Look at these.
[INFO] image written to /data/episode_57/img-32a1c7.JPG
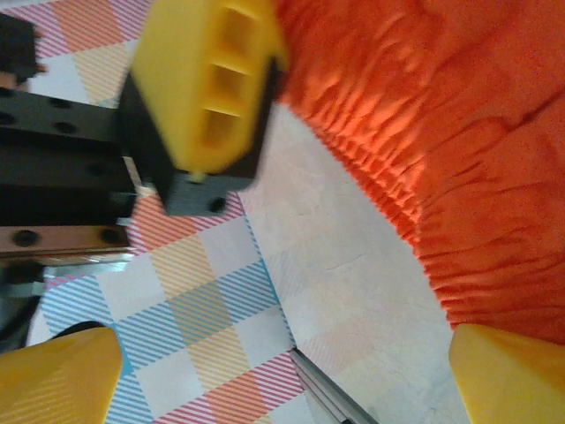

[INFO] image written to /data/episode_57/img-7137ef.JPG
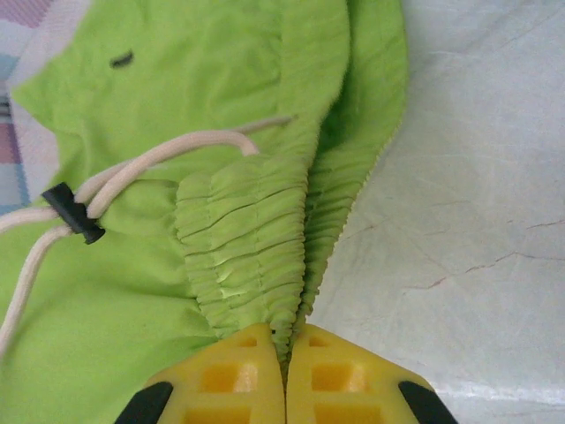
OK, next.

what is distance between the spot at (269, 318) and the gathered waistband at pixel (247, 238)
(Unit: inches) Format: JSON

{"answer_in": 1.0}

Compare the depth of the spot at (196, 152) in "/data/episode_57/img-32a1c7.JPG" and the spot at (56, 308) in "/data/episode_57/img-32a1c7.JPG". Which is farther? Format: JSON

{"answer": "spot at (56, 308) in \"/data/episode_57/img-32a1c7.JPG\""}

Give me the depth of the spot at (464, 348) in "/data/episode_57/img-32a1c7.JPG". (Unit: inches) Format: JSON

{"answer_in": 3.4}

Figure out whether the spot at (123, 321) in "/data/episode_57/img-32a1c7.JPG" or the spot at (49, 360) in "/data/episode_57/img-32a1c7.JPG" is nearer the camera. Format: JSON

{"answer": "spot at (49, 360) in \"/data/episode_57/img-32a1c7.JPG\""}

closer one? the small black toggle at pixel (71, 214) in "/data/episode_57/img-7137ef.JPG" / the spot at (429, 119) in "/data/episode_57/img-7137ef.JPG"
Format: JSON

{"answer": "small black toggle at pixel (71, 214) in \"/data/episode_57/img-7137ef.JPG\""}

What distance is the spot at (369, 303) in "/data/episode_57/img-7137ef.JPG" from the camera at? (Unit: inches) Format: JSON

{"answer_in": 9.6}

